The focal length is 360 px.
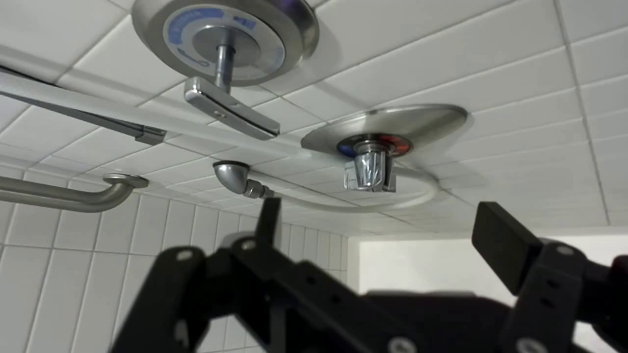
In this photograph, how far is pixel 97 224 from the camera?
0.757 m

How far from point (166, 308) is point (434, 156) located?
1.592 feet

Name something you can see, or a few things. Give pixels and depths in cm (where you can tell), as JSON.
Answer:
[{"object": "white hose", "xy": [353, 210]}, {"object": "chrome knob", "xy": [370, 169], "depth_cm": 44.6}, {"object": "elbow fitting", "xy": [231, 176], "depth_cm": 59.1}]

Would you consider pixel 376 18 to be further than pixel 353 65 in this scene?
No

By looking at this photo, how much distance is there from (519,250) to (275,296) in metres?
0.090

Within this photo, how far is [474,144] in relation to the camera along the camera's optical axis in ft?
1.545

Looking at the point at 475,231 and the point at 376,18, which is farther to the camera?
the point at 376,18

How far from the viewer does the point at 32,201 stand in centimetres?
59.2

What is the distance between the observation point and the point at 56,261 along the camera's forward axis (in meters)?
0.687

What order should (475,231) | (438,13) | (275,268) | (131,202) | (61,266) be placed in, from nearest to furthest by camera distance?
(275,268)
(475,231)
(438,13)
(61,266)
(131,202)

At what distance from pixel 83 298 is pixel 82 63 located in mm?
577

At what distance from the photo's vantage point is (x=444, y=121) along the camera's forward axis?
39.6 cm

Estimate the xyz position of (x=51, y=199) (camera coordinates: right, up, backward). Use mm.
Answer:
(-443, -39, -606)

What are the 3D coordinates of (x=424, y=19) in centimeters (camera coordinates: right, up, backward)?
(7.8, 11.0, -25.3)

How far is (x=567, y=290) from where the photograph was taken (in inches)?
3.53

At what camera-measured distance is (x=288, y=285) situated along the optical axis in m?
0.089

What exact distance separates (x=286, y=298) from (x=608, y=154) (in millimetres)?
557

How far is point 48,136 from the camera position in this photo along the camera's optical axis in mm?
496
